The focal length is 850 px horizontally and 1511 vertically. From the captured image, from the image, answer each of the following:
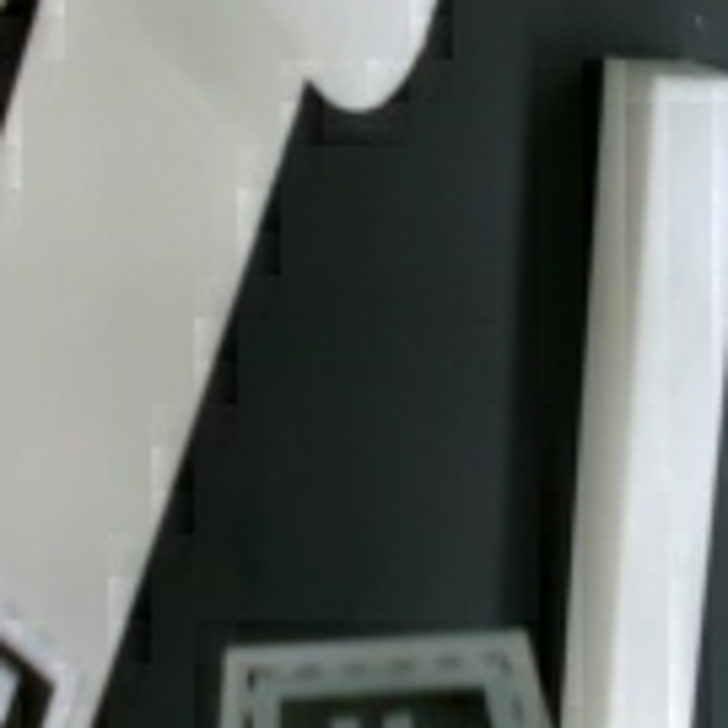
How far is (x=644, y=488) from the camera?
19.4cm

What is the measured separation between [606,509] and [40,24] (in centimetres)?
14.5

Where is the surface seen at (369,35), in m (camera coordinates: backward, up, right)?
(-0.108, 0.023, 0.001)

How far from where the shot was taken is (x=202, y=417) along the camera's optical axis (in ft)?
0.70

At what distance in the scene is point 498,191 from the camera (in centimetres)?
21.3

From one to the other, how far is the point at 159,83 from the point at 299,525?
12.3 cm

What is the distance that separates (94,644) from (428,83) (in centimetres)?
12.2

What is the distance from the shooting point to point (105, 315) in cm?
11.0

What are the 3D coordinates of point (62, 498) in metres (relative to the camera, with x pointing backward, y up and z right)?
(-0.112, -0.010, -0.040)

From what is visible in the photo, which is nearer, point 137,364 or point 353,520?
point 137,364

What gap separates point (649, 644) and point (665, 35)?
82mm

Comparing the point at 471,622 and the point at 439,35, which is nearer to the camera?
the point at 439,35

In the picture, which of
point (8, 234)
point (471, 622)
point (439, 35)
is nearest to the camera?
point (8, 234)

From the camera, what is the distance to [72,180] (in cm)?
10.7

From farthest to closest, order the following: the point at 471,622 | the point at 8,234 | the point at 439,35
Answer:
the point at 471,622, the point at 439,35, the point at 8,234

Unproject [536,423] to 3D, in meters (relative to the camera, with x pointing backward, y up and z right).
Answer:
(-0.223, -0.009, 0.045)

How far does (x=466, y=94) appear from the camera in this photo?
0.684 ft

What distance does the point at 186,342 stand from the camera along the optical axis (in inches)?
4.36

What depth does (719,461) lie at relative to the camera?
22.8 cm

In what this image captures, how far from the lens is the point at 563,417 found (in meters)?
0.22

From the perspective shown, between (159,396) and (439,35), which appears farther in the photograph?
(439,35)
